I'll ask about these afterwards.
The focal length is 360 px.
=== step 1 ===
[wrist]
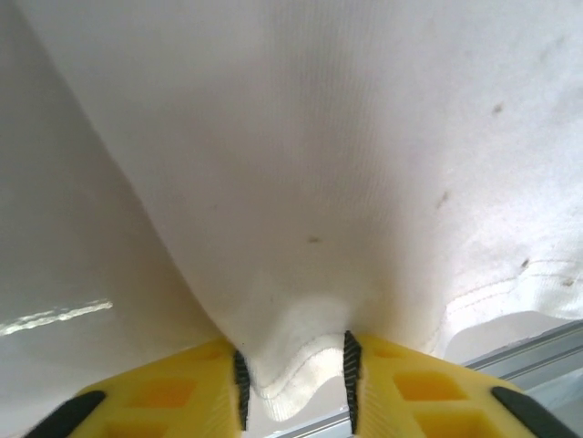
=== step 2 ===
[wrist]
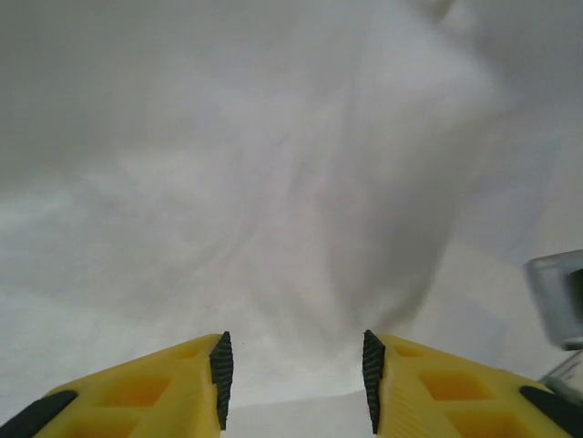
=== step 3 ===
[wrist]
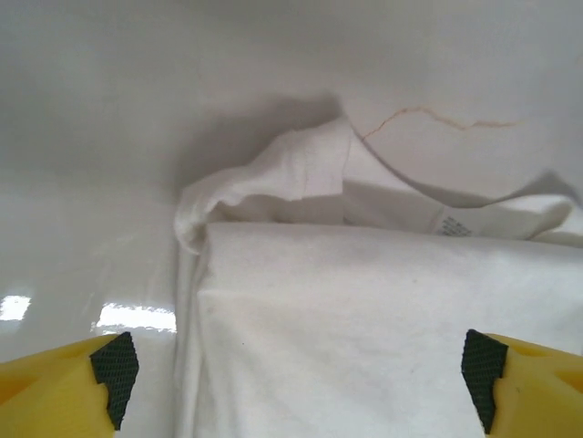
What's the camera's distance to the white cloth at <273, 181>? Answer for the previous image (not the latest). 7.1 in
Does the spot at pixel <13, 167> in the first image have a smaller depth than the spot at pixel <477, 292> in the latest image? yes
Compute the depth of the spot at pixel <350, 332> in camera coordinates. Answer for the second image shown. 10.1 in
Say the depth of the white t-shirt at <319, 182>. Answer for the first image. 2.7 in
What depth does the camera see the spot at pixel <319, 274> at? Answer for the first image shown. 3.3 in
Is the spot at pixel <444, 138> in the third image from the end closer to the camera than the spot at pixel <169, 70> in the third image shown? yes
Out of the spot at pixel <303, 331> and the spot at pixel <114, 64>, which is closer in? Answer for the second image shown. the spot at pixel <114, 64>
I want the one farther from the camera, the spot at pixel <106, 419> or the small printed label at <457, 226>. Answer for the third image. the small printed label at <457, 226>
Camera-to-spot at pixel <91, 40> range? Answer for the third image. 4.4 in
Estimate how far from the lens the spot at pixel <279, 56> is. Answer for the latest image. 5.2 in
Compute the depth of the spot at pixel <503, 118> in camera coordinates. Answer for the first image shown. 2.8 in
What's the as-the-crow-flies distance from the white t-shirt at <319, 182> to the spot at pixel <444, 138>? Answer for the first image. 1.1 in
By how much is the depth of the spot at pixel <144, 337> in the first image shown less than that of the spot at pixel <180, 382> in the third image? 3.2 in
